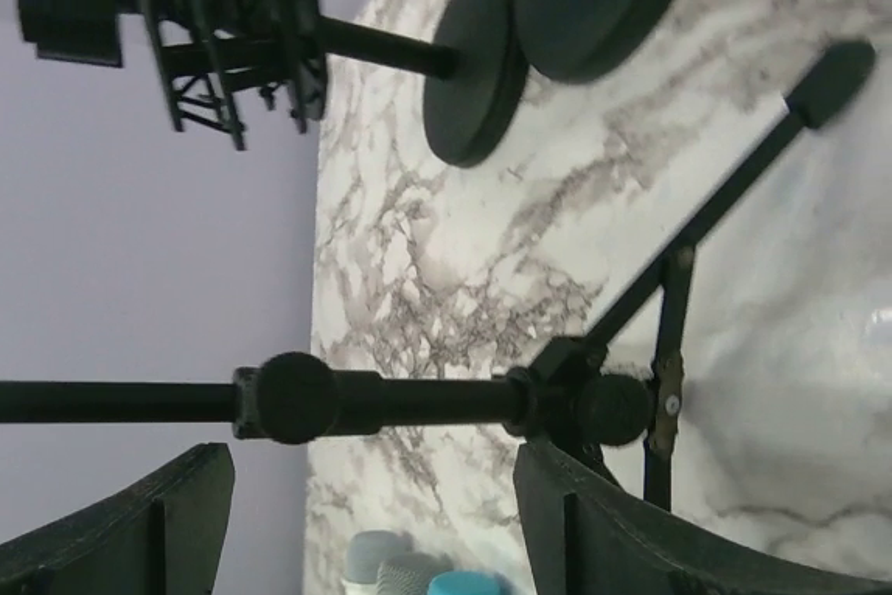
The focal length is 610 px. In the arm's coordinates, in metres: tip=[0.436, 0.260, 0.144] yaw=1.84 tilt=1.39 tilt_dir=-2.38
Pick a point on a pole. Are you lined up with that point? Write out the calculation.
Pole: at (364, 401)
Where the gripper would land if it went straight down: (662, 458)
Gap right in the image ~ -0.009 m
Gap up in the image ~ 0.015 m
Image right, in the arm's axes = (cos(yaw), sin(yaw)) = (cos(1.84), sin(1.84)) = (-0.266, 0.964)
Image up, in the arm's axes = (-sin(yaw), cos(yaw)) = (-0.964, -0.266)
Move = gap right * image right + gap up * image up = -0.009 * (-0.266, 0.964) + 0.015 * (-0.964, -0.266) = (-0.012, -0.013) m
Target = tip + move = (0.436, 0.260) + (-0.012, -0.013) = (0.424, 0.247) m
Length of the move = sqrt((-0.012)**2 + (-0.013)**2) = 0.018 m
Lined up (within 0.02 m)? 0.018 < 0.02, so yes
